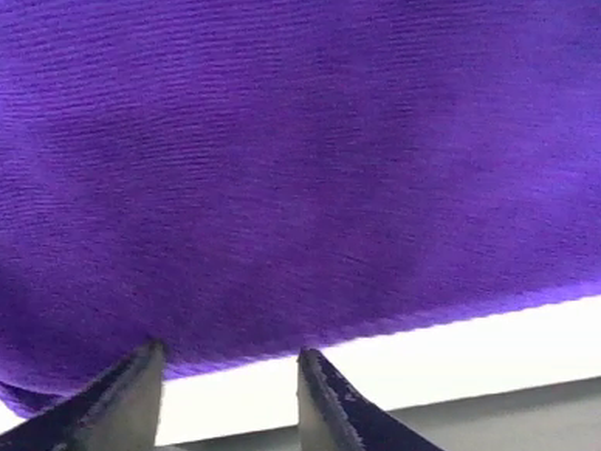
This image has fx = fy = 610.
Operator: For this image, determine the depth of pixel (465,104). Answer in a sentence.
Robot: Its depth is about 128 mm.
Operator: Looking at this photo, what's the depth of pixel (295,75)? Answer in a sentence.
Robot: I'd say 115 mm.
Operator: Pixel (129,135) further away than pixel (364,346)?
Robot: no
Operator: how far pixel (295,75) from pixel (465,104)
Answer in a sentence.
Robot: It comes to 37 mm.
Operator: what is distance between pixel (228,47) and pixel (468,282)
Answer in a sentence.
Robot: My estimate is 84 mm.
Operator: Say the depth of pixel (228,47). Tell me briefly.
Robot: 109 mm, roughly.
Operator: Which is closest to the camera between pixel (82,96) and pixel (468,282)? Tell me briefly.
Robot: Pixel (82,96).
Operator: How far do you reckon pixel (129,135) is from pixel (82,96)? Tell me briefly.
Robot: approx 11 mm
